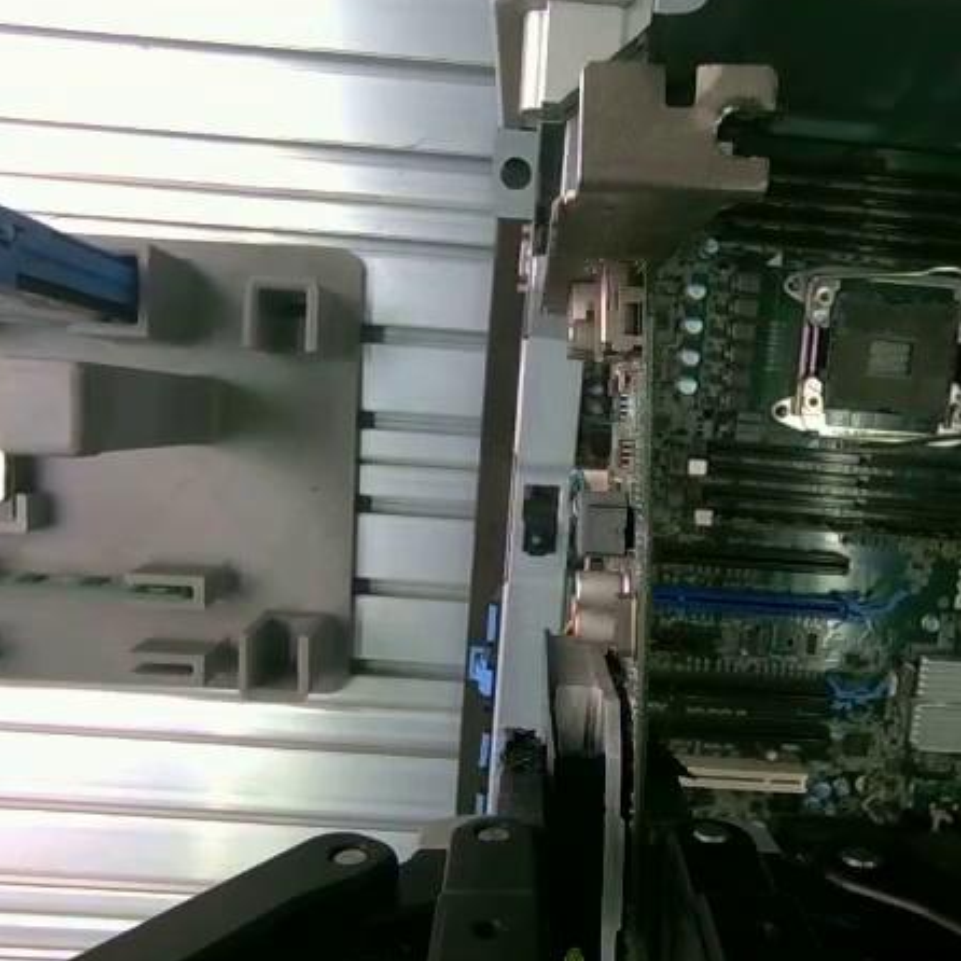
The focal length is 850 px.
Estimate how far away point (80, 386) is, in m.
0.252
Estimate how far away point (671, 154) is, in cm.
10.5
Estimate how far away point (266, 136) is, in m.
0.383
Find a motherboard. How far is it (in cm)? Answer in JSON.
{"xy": [897, 412], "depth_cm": 38.3}
